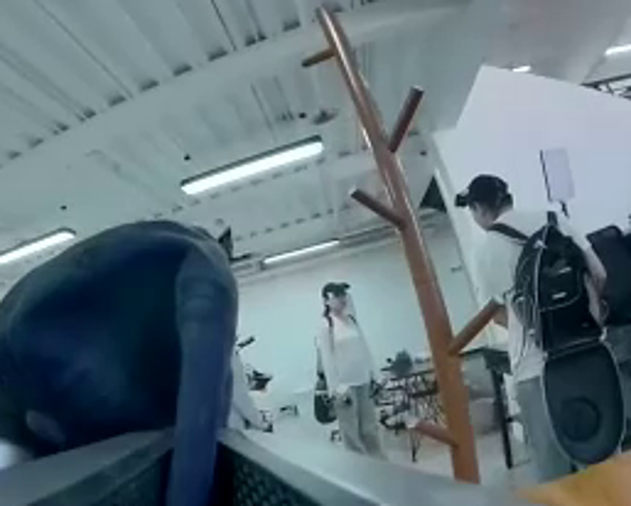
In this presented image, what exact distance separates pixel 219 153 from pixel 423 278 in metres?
3.024

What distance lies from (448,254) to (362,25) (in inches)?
200.90

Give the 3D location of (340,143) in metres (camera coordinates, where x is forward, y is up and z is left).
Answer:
(3.727, 1.084, -0.268)

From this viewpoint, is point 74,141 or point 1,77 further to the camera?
point 74,141

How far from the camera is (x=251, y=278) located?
18.729 feet

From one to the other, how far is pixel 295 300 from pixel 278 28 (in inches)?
164.20

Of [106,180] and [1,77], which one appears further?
[106,180]

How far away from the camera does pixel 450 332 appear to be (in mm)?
497

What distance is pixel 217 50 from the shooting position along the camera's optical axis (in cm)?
206.7

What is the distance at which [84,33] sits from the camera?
156.3 cm

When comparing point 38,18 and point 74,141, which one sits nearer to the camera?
point 38,18

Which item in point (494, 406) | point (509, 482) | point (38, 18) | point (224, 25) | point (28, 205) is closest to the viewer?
point (38, 18)

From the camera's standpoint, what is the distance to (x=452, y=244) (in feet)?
21.605

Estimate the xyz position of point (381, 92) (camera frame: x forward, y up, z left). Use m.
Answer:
(3.034, 1.312, -0.587)

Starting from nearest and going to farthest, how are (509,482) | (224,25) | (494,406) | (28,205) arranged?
(224,25) < (509,482) < (28,205) < (494,406)

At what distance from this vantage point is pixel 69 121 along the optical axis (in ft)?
6.943

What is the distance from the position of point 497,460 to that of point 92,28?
3.996 meters

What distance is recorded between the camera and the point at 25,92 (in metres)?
1.720

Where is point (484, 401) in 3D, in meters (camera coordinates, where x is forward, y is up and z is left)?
(3.610, -1.432, -1.732)

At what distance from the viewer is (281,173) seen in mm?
3904

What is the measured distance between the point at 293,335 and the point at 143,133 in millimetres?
3827

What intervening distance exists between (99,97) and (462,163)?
316.6cm

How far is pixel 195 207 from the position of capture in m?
4.078
